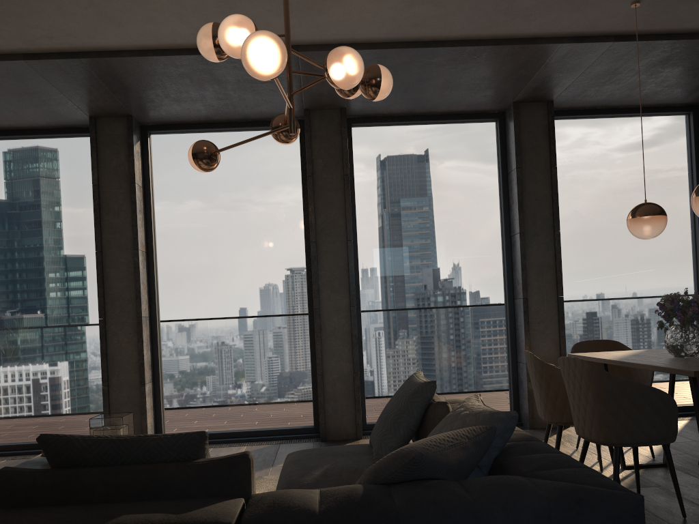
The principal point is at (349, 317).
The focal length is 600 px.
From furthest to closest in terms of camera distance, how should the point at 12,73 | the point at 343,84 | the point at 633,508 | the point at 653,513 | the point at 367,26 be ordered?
the point at 12,73
the point at 367,26
the point at 653,513
the point at 343,84
the point at 633,508

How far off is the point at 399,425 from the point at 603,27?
10.8ft

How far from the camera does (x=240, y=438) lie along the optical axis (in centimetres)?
562

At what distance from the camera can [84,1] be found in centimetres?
357

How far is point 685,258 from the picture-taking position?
5.89 meters

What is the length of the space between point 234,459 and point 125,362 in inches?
154

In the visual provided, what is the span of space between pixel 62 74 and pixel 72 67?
161 millimetres

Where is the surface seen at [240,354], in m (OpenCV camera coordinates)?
(-1.03, 0.35, 5.71)

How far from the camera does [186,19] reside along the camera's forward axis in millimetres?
3849

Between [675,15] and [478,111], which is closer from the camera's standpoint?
[675,15]

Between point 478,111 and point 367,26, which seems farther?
point 478,111

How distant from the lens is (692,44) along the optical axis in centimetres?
449

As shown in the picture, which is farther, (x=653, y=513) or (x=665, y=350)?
(x=665, y=350)

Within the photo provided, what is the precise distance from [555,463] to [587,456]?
274 centimetres

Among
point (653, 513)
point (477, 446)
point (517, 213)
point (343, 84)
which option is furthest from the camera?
point (517, 213)

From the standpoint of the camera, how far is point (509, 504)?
1.63 meters

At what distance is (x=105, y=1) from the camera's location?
142 inches

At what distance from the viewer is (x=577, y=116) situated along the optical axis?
583 cm

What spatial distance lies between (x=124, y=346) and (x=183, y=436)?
3830mm

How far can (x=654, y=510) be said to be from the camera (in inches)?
125

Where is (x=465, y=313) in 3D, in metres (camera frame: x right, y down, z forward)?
(1.11, -0.04, 5.80)

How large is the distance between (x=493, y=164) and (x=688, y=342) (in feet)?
9.55

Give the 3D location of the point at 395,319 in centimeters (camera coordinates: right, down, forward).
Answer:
(44, 2, 577)
